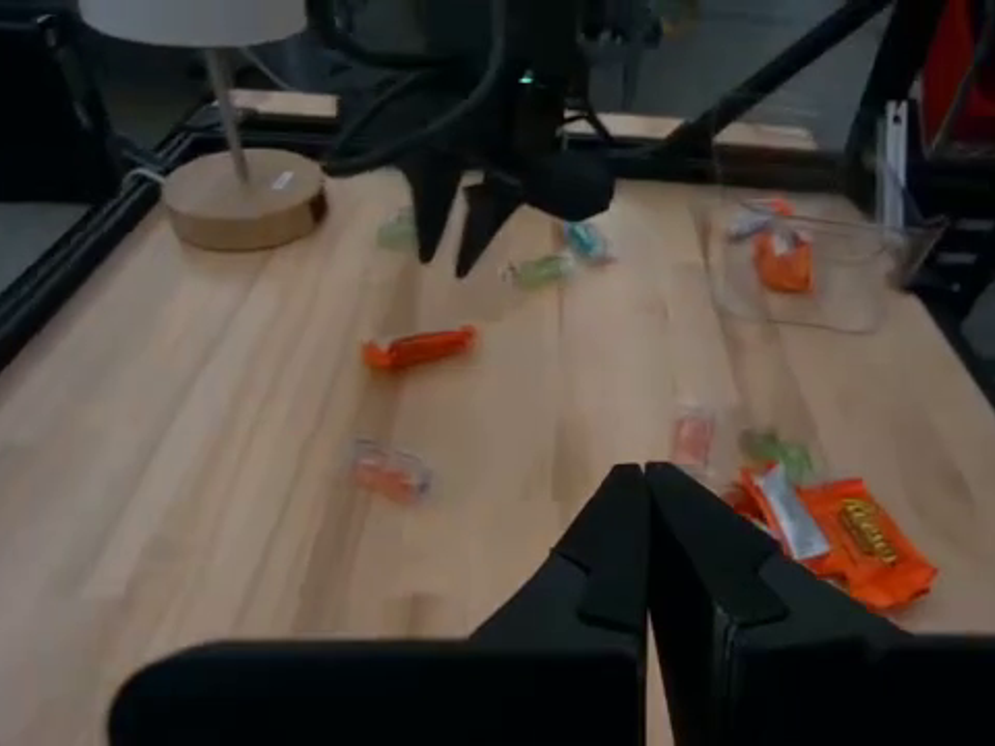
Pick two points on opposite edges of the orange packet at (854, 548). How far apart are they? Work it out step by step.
Real size ≈ 8.5 cm
Edge pixels: (803, 488), (903, 605)
Size in pixels = √((903 - 803)² + (605 - 488)²) = 154 px
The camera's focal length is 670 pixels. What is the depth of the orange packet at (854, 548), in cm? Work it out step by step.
Depth = focal length · real size / size in pixels = 670 · 8.5 / 154 = 37.0 cm
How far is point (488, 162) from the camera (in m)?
0.400
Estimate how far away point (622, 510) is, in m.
0.086
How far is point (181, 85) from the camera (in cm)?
262.7
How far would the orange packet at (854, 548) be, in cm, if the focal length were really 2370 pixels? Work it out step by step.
Depth = focal length · real size / size in pixels = 2370 · 8.5 / 154 = 130.8 cm
